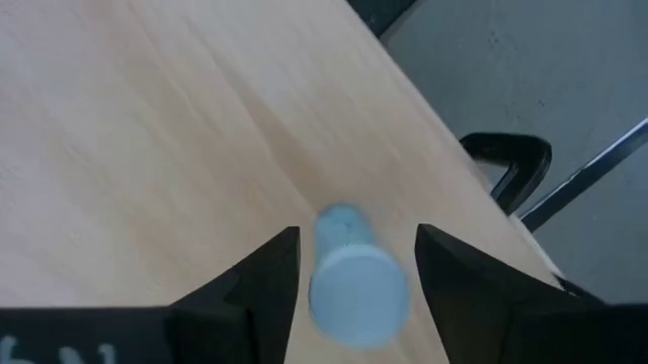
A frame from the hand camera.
Input: Is the separation between the pale-blue cap at (x=353, y=283) and the camera under 20 centimeters?
Output: yes
Input: ok so point (x=140, y=145) and point (x=631, y=182), which one is further away from the camera in this shot
Output: point (x=631, y=182)
Input: Determine the distance from the pale-blue cap at (x=353, y=283) to point (x=480, y=269). (Unit: centimetres) Digits only.
Output: 2.9
Input: What is the true 3D distance from point (x=631, y=182) to point (x=108, y=67)? (Unit: centimetres) Digits only.
Output: 141.0
Input: the camera and point (x=463, y=49) more than 40 centimeters apart?
Output: yes
Input: What's the camera depth reading for point (x=108, y=67)? (Unit: centimetres) Digits only.
Output: 12.5
